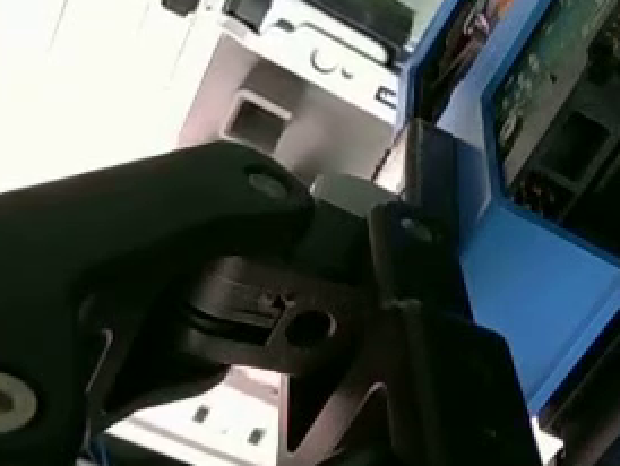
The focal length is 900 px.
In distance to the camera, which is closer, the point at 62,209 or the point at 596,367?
the point at 62,209

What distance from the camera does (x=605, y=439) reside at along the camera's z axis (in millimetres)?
120

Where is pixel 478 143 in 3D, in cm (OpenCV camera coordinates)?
(2.7, -1.4, 14.4)

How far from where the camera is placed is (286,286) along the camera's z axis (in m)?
0.107

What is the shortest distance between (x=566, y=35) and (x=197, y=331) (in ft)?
0.259

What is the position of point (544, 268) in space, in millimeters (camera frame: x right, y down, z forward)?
(33, 5, 124)

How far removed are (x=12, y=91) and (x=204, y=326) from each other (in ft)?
1.476

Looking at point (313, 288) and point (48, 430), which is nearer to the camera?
point (48, 430)

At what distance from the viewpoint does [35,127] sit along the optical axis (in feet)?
1.741

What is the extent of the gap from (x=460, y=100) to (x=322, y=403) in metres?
0.080

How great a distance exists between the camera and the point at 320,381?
0.369 feet

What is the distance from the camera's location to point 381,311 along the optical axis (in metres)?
0.100

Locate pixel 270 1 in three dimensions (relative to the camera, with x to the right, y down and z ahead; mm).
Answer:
(-12, -77, 308)

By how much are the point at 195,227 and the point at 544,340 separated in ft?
0.185

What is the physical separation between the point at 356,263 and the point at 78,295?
0.039m

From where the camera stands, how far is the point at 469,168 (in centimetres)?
14.2

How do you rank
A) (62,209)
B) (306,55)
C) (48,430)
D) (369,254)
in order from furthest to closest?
(306,55), (369,254), (62,209), (48,430)

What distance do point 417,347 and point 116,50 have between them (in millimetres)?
442

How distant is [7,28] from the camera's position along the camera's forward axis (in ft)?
1.657

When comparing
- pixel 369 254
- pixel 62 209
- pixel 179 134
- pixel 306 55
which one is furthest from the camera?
pixel 179 134

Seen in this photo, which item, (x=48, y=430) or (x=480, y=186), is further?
(x=480, y=186)

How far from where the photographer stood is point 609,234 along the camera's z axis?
0.434 feet

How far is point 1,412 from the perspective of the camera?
0.070 meters
